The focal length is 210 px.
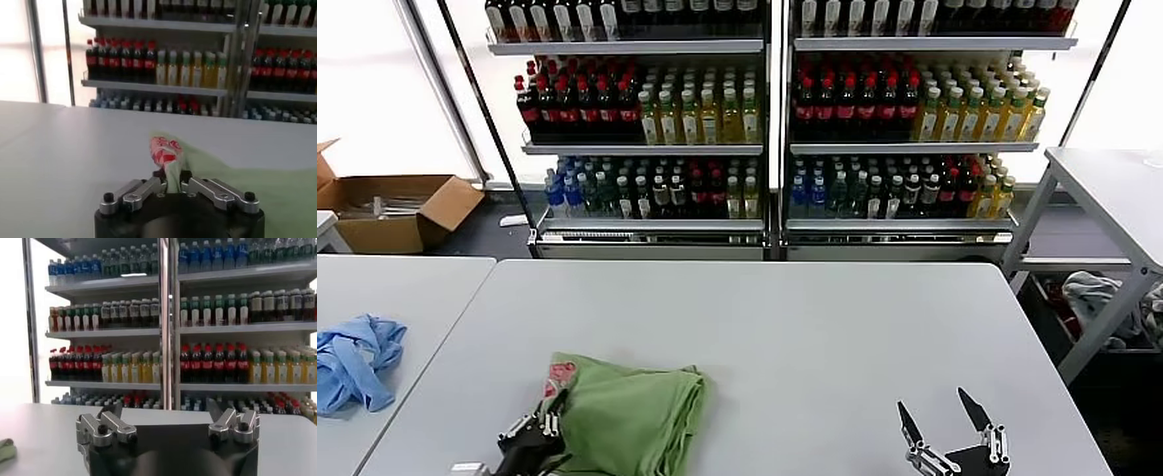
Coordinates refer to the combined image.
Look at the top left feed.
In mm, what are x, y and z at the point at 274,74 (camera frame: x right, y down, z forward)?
(669, -254, 1222)

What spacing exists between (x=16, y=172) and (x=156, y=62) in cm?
103.5

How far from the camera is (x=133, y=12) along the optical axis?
3.909ft

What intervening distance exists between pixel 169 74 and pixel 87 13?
0.577m

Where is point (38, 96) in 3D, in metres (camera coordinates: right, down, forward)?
(-1.111, -0.213, 1.972)

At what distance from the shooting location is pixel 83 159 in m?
0.360

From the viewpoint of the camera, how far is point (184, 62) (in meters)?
1.230

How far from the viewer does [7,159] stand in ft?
1.145

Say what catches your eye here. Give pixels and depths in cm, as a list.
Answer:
- shelves (223, 71): 122.1 cm

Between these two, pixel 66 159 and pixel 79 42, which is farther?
pixel 79 42

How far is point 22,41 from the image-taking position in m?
1.833

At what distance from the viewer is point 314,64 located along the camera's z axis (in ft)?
3.916

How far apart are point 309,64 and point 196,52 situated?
0.632 meters

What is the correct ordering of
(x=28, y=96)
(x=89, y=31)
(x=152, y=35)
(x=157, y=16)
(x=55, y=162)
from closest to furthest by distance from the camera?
(x=55, y=162) → (x=157, y=16) → (x=152, y=35) → (x=89, y=31) → (x=28, y=96)

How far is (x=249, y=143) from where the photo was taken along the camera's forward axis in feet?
1.473

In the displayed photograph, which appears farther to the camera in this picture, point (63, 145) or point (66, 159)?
point (63, 145)

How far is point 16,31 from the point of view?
71.30 inches

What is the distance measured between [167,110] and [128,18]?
57.1cm
